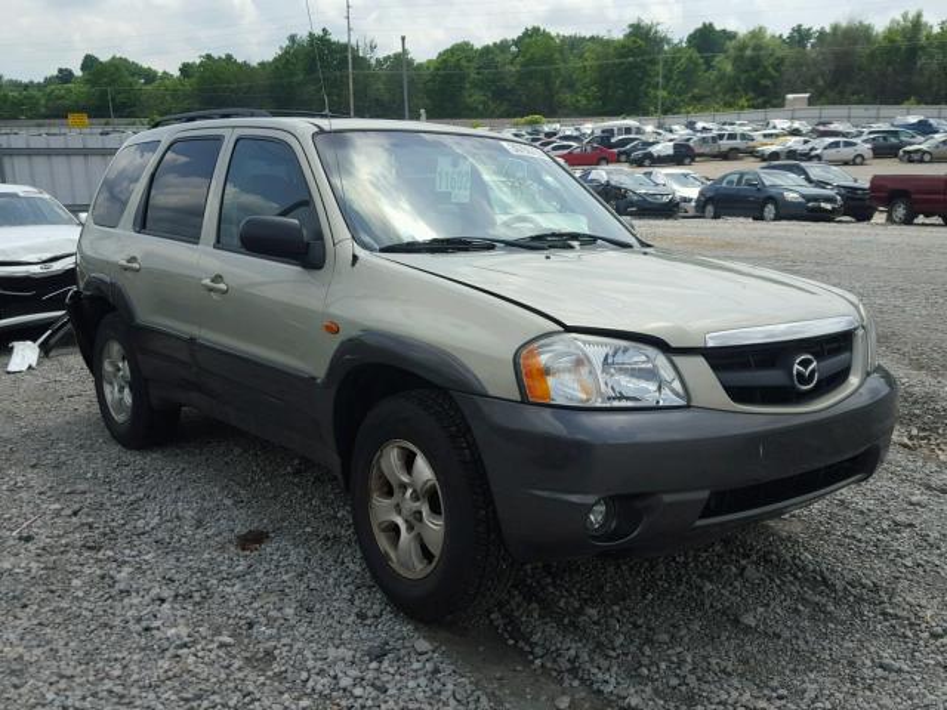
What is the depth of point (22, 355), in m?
8.352
